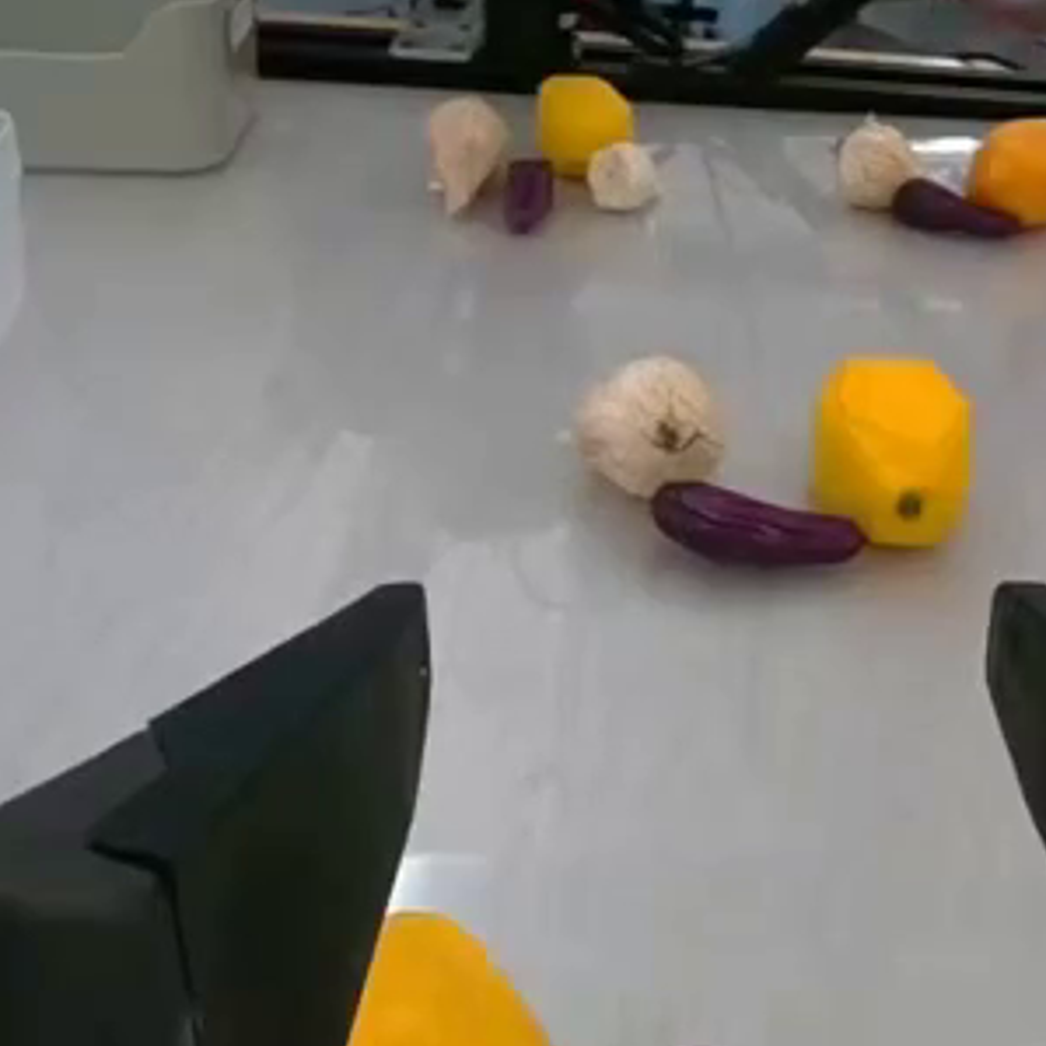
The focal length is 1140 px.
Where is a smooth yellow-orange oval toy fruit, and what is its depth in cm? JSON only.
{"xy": [890, 481], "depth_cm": 31.9}
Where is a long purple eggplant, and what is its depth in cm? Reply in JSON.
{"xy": [732, 529], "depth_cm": 31.7}
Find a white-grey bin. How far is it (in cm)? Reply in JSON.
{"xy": [75, 29], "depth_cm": 62.1}
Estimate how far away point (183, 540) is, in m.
0.32
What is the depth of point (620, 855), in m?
0.24
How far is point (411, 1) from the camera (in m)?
0.76
